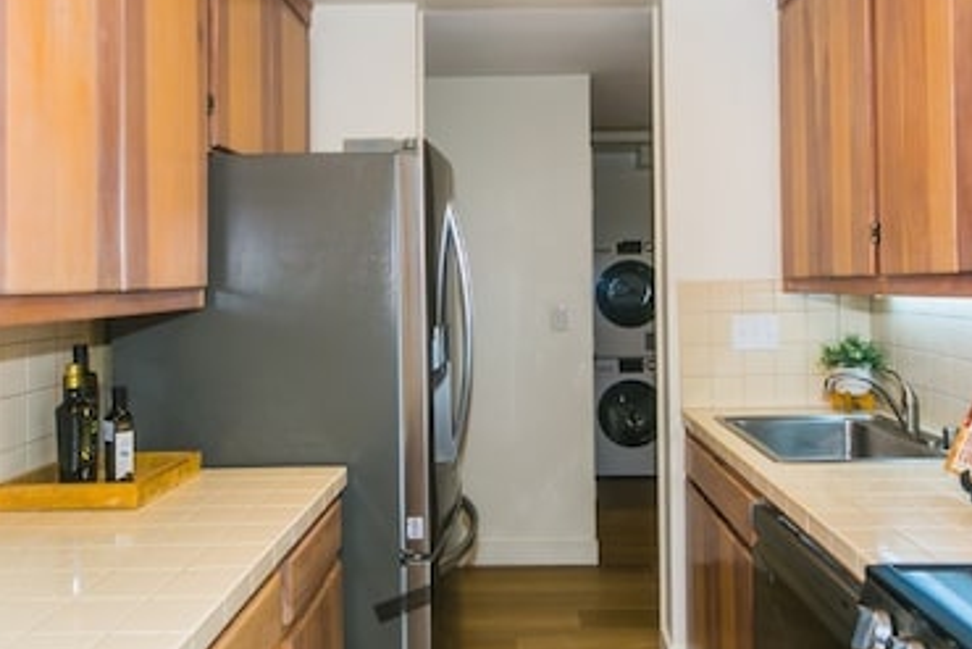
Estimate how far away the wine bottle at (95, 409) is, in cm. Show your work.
Endpoints: (75, 343), (96, 479)
True size ≈ 30.4 cm
Size in the image = √((96 − 75)² + (479 − 343)²) = 138 px
Focal length ≈ 820 px
Depth = focal length × true size / size in the image = 820 × 30.4 / 138 = 180.6 cm
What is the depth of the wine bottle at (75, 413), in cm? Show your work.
Endpoints: (75, 358), (75, 483)
True size ≈ 26.9 cm
Size in the image = 483 − 358 = 125 px
Depth = focal length × true size / size in the image = 820 × 26.9 / 125 = 176.5 cm
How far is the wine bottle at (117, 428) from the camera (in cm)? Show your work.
Endpoints: (119, 385), (119, 482)
True size ≈ 20.7 cm
Size in the image = 482 − 385 = 97 px
Depth = focal length × true size / size in the image = 820 × 20.7 / 97 = 175.0 cm
